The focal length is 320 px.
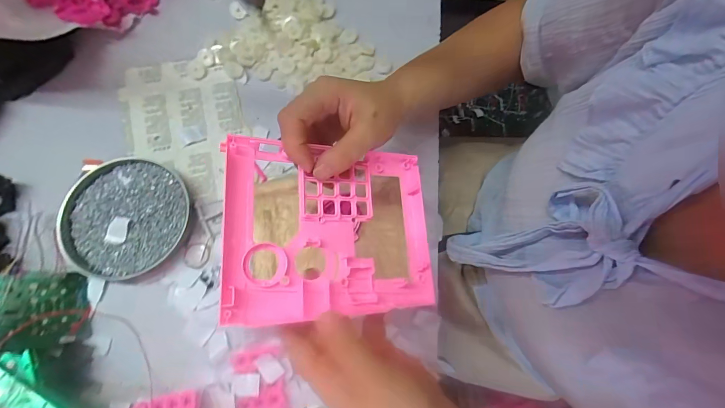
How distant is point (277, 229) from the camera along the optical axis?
0.361 meters

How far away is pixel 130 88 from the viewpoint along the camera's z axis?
416mm

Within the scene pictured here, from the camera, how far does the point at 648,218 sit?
0.635 feet

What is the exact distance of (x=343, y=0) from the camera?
1.520 ft

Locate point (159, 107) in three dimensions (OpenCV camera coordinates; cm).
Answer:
(-26.2, -12.4, 41.5)

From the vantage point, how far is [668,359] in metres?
0.176

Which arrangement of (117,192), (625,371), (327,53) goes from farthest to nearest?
(327,53), (117,192), (625,371)

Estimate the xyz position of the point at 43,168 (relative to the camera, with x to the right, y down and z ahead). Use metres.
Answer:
(-0.386, -0.042, 0.388)

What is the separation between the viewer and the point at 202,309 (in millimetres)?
351

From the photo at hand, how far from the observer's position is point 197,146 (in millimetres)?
404

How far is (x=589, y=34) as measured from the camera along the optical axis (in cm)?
26.0

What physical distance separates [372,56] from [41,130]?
1.422 ft

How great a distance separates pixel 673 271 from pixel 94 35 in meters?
0.641

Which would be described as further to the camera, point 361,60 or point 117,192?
point 361,60

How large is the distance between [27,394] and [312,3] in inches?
20.80

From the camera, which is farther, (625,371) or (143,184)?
(143,184)

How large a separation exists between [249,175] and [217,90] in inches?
9.66

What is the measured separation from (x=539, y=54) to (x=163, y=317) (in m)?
0.483

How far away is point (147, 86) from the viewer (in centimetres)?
42.2

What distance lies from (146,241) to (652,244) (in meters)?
0.461

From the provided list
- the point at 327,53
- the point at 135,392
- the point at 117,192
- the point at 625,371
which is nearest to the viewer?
the point at 625,371

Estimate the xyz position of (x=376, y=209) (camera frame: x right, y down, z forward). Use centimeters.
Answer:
(1.6, 0.6, 36.4)

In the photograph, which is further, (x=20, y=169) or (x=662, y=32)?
(x=20, y=169)
